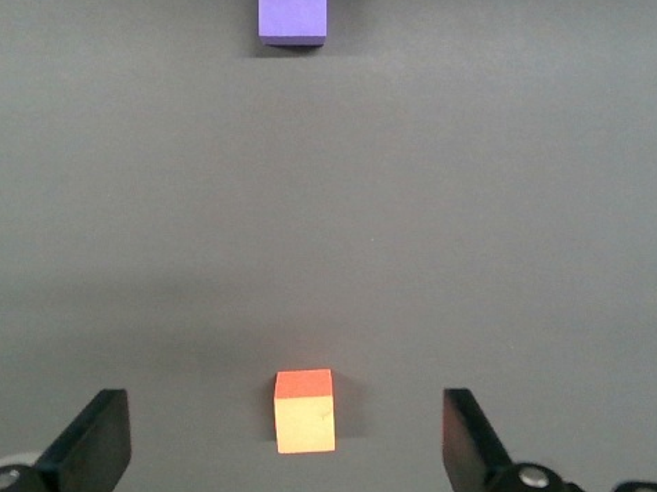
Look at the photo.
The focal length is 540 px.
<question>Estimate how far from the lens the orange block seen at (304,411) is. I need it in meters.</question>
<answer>0.563 m</answer>
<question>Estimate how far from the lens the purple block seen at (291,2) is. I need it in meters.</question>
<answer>0.475 m</answer>
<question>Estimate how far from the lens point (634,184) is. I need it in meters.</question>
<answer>0.580 m</answer>
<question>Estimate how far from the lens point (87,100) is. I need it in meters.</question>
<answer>0.537 m</answer>
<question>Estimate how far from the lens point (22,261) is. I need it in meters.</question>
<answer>0.573 m</answer>
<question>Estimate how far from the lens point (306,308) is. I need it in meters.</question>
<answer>0.598 m</answer>
